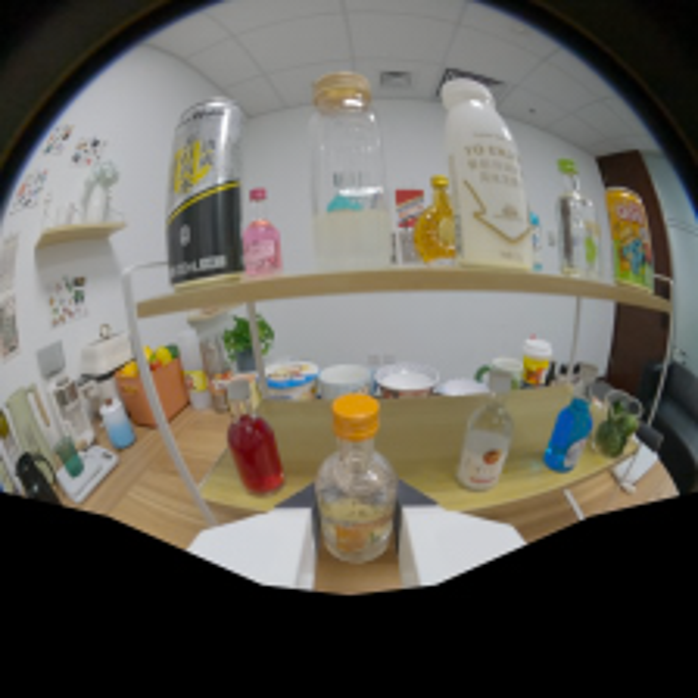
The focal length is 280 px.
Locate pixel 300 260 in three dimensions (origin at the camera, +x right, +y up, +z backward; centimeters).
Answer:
(-35.7, 67.0, -191.2)

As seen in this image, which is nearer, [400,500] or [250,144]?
[400,500]

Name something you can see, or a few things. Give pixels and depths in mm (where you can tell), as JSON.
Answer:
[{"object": "white bottle", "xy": [487, 176], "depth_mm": 115}, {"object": "green glass", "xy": [618, 422]}, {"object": "orange cap", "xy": [356, 419], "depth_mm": 93}, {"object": "blue bottle", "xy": [568, 434], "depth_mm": 165}, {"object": "black-and-yellow can", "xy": [207, 191], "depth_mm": 127}, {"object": "plant", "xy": [241, 338], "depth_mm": 1340}]

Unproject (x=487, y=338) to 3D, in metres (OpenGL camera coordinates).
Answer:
(1.110, 0.103, -1.987)

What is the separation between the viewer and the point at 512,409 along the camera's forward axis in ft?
0.96

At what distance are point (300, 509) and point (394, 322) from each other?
6.440 feet

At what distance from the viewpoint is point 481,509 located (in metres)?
0.17

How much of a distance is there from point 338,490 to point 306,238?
1991mm

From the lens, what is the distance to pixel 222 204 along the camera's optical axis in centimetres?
13.6

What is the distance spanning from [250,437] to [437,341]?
199.9 cm

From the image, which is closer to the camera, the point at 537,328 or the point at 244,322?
the point at 244,322

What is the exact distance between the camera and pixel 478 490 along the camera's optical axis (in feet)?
0.59

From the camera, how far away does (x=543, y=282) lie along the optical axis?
0.11 metres

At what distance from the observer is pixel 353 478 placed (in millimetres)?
102

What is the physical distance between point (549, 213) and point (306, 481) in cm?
257.8

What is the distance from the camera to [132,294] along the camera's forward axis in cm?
13.1

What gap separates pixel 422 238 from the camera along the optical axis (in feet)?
0.77

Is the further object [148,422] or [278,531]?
[148,422]
